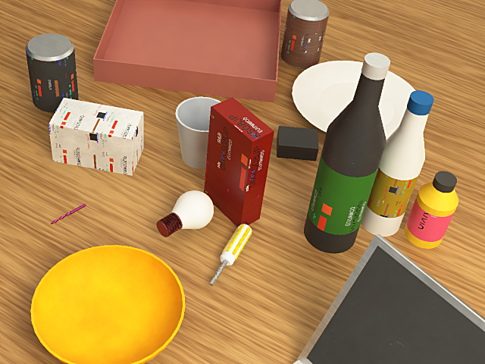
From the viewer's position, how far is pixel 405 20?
4.814ft

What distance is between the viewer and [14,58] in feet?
4.075

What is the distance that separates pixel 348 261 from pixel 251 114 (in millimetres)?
248

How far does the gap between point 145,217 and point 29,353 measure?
256mm

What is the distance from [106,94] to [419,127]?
0.553 meters

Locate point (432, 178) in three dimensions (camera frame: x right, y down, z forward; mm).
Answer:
(304, -5, 1122)

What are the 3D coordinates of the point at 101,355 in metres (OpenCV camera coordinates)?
(-0.168, 0.206, 0.834)

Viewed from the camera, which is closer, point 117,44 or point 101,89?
point 101,89

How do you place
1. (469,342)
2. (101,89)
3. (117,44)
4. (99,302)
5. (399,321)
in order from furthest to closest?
1. (117,44)
2. (101,89)
3. (99,302)
4. (399,321)
5. (469,342)

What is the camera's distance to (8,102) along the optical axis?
115.5 cm

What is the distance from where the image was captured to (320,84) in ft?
4.140

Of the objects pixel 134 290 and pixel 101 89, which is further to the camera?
pixel 101 89

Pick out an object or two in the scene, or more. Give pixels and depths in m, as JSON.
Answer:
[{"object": "bottle", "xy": [348, 164], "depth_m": 0.871}]

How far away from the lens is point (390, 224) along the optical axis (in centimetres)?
100.4

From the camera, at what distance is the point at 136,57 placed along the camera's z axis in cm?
127.6

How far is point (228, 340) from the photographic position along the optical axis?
87.1 centimetres

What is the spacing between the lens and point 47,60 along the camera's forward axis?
3.511ft

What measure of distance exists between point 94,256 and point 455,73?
803 mm
